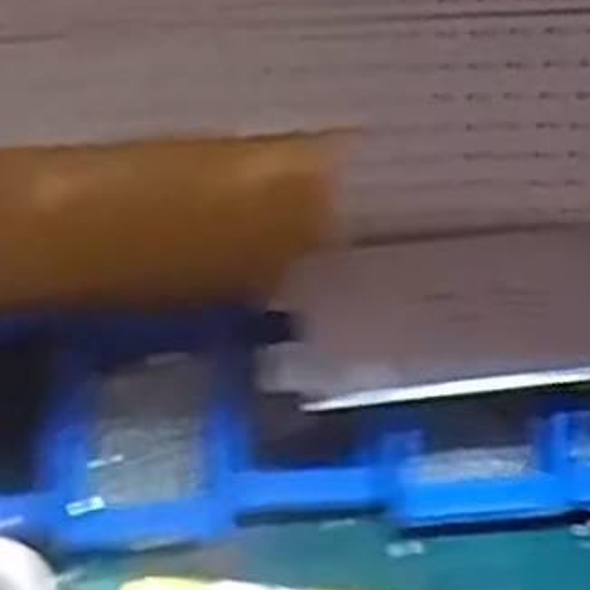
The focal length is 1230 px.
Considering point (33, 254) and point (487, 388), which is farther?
point (33, 254)

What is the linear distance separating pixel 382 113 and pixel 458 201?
0.324 feet

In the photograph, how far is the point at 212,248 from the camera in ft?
3.15

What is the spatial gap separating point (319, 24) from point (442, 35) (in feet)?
0.27

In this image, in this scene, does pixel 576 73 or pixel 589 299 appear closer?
pixel 576 73

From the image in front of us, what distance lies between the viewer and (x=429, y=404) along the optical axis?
2.817 ft

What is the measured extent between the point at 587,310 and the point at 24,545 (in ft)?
1.49

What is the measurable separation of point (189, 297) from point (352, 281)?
0.13 meters

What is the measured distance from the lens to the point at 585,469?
0.89 metres

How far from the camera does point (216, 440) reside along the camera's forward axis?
895 millimetres

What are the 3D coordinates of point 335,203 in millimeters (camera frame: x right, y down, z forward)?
(30, -68, 932)

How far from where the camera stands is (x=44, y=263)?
956 mm

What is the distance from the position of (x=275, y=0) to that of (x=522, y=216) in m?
0.26

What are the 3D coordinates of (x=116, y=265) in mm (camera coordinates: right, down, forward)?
(-140, -23, 963)

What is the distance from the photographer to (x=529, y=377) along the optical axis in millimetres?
828

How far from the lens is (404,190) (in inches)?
36.32

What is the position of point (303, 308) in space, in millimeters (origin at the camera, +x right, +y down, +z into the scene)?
(6, 11, 1000)

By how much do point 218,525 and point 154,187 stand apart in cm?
25.2

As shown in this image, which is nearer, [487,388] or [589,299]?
[487,388]

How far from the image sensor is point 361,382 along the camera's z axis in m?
0.84

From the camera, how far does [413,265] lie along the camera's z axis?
3.168 feet
